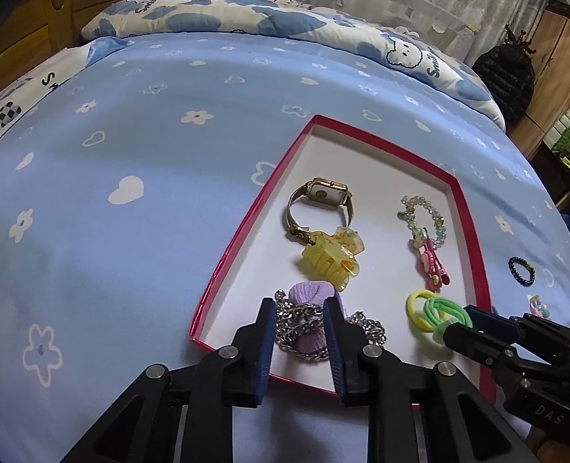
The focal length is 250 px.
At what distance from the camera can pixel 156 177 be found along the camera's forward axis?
20.9 cm

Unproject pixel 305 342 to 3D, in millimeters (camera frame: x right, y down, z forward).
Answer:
(11, 64, 132)

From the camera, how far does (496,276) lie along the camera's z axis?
0.216 m

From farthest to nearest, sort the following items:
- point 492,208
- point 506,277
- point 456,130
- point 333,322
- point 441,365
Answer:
1. point 456,130
2. point 492,208
3. point 506,277
4. point 333,322
5. point 441,365

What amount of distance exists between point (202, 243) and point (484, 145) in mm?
756

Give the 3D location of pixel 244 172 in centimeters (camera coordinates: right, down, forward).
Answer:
(-4.0, -5.7, 23.3)

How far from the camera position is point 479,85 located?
2.615 feet

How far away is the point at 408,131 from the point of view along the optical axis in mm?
380

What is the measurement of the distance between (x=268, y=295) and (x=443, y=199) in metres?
0.266

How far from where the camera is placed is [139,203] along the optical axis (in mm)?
187

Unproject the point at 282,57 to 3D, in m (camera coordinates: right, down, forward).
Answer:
(-0.014, -0.443, 0.514)

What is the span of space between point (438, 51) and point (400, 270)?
135.6 centimetres

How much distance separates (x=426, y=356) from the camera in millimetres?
146

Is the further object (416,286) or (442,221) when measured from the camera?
(442,221)

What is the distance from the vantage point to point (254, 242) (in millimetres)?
183

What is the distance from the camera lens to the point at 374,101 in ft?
1.419

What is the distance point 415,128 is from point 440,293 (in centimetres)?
35.3

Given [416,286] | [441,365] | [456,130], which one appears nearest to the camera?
[441,365]

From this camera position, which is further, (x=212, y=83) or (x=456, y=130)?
(x=456, y=130)

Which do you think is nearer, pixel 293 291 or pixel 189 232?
pixel 293 291

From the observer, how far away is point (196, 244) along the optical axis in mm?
174

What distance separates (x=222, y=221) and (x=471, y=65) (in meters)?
2.582

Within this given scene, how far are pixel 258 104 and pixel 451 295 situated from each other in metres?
0.345
